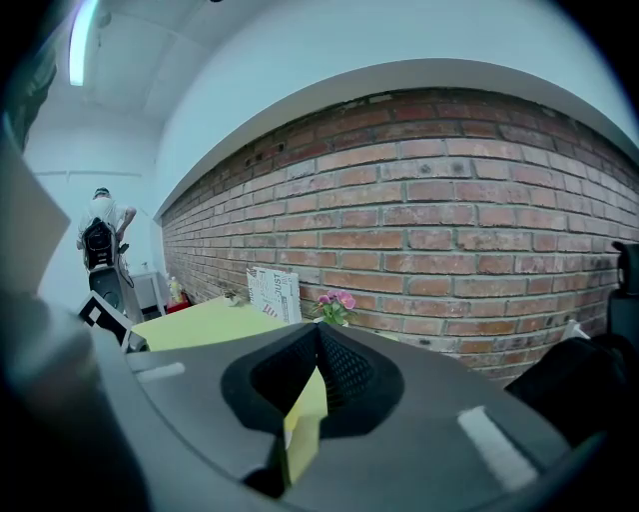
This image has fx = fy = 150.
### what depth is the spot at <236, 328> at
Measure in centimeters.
The spot at <236, 328> sits about 43.9 cm away.

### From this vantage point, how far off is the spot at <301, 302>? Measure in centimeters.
About 52.1 cm.

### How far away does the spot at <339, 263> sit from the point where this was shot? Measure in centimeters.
43.7 cm from the camera.

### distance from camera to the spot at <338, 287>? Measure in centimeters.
Depth: 44.7 cm.

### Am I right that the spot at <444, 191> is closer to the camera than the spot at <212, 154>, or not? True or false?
True

